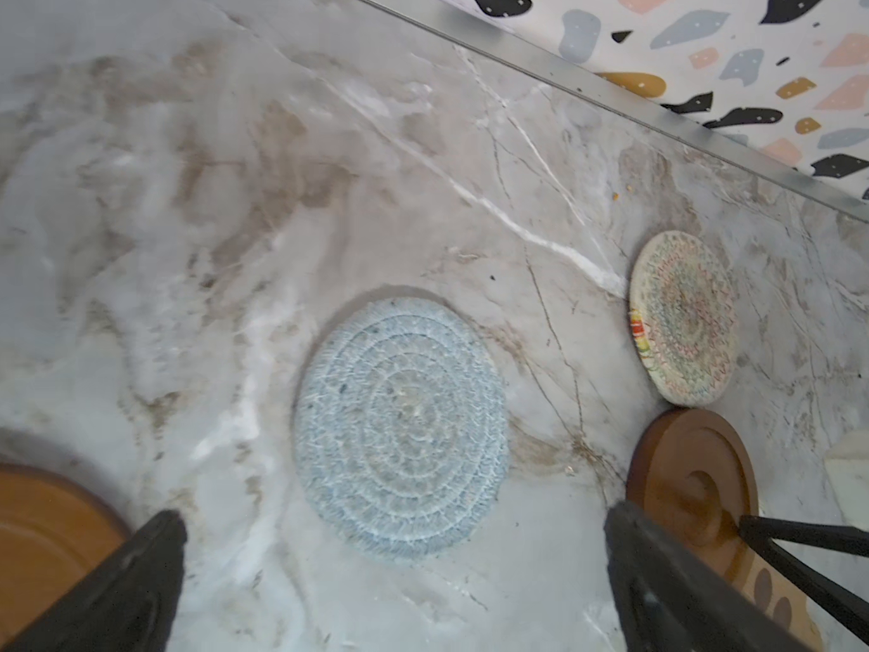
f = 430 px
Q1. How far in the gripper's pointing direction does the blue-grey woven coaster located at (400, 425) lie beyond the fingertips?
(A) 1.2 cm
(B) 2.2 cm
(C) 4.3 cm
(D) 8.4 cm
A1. D

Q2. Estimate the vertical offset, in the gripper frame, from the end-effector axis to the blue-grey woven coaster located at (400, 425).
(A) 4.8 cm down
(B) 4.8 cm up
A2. A

